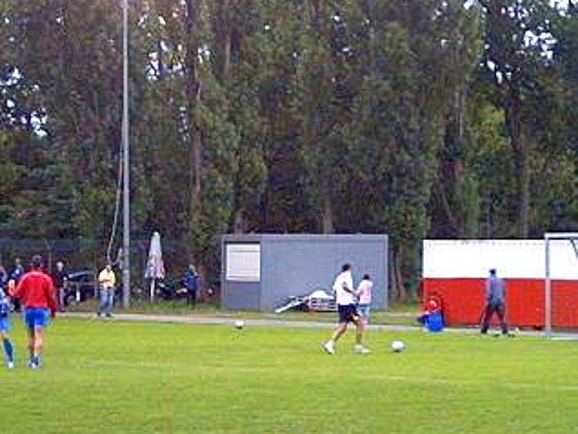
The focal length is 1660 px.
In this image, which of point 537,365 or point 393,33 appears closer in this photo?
point 537,365

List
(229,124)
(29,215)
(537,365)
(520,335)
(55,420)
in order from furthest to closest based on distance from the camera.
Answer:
(29,215), (229,124), (520,335), (537,365), (55,420)

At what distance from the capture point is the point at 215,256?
62429 millimetres

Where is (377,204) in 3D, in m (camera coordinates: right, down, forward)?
(3.40, -0.49, 64.56)

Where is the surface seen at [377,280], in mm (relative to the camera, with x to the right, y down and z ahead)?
(3064, 2217, 58180)

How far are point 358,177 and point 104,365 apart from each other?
35666 mm

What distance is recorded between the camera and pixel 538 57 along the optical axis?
76.3 meters

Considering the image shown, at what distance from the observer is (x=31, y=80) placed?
65.0m

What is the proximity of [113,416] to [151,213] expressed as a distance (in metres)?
43.9

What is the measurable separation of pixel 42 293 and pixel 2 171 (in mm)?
44008

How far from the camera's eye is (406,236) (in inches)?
2505

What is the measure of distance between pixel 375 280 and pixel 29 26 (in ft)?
54.4

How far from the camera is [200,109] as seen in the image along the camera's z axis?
60.7 metres

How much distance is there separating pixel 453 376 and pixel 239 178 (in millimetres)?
36618

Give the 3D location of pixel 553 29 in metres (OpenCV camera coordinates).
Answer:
(11.83, -8.39, 75.48)

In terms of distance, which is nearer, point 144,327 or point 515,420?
point 515,420

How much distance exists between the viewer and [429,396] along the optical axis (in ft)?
75.2

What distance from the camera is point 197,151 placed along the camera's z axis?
61.8 metres

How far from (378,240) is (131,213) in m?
10.5

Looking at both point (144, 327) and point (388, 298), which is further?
point (388, 298)

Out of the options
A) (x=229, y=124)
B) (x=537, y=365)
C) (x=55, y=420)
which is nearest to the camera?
(x=55, y=420)

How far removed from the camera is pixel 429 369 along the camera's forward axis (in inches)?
1142

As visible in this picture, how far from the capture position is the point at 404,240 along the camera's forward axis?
209 ft
